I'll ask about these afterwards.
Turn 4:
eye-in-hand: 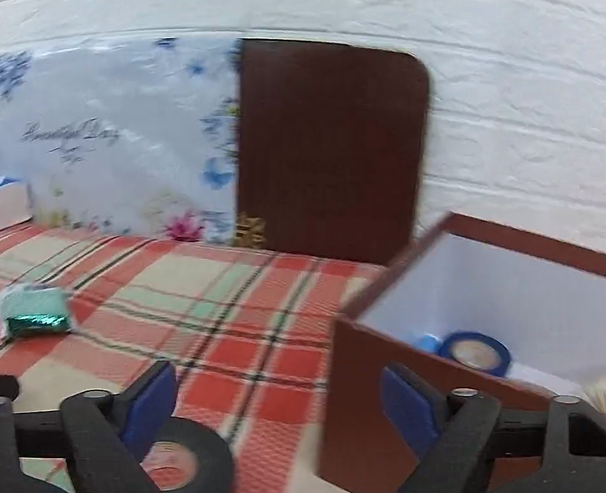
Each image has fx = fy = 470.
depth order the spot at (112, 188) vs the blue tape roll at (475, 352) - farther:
the spot at (112, 188)
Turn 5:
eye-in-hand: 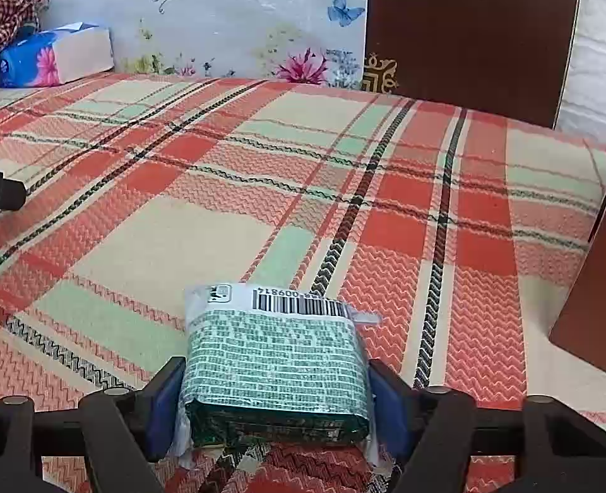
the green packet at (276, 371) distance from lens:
12 centimeters
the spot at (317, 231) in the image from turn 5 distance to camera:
24 centimeters
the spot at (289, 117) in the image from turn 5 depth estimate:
37 centimeters
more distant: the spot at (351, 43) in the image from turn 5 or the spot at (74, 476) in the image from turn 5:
the spot at (351, 43) in the image from turn 5
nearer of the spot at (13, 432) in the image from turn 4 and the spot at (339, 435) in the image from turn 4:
the spot at (13, 432) in the image from turn 4
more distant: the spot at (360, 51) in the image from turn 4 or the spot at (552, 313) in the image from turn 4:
the spot at (360, 51) in the image from turn 4
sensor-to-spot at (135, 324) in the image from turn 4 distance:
37 centimeters
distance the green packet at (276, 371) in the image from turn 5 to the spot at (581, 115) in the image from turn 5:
46 centimeters
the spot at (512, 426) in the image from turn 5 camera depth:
8 centimeters
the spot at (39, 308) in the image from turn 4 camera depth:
33 centimeters
